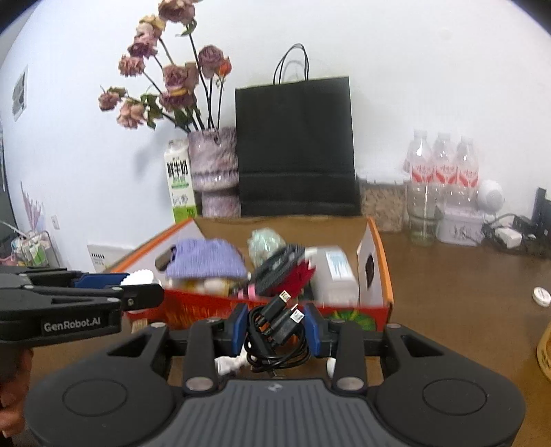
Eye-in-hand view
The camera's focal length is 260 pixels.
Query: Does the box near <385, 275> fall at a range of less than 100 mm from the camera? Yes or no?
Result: no
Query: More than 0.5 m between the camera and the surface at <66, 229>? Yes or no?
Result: yes
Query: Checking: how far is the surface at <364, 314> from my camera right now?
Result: about 20.9 cm
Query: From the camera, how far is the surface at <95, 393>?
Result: about 4.2 cm
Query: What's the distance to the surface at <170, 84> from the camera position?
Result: about 40.8 cm
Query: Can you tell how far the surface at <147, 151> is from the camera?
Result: about 74.5 cm
